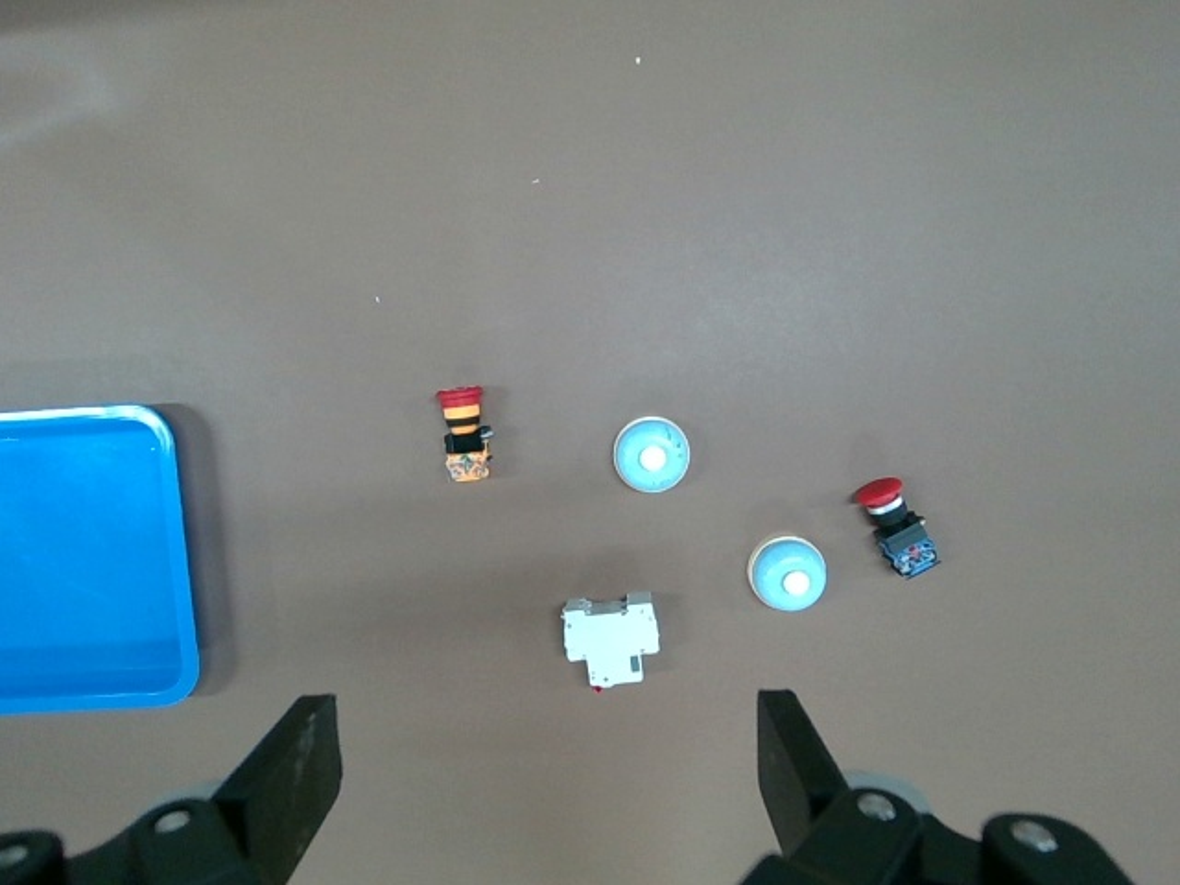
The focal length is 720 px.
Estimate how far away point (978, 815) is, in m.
0.625
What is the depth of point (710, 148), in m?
0.585
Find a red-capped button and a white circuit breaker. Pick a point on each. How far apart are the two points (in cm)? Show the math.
Red-capped button: pixel (882, 489), depth: about 58.0 cm
White circuit breaker: pixel (613, 635), depth: about 58.9 cm
Gap in the image plane: about 25.0 cm
Depth gap = 58.9 - 58.0 = 0.9 cm
Straight-line distance = sqrt(gap in the image plane^2 + depth gap^2) = sqrt(25.0^2 + 0.9^2) = 25.0 cm
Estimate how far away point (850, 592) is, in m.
0.613
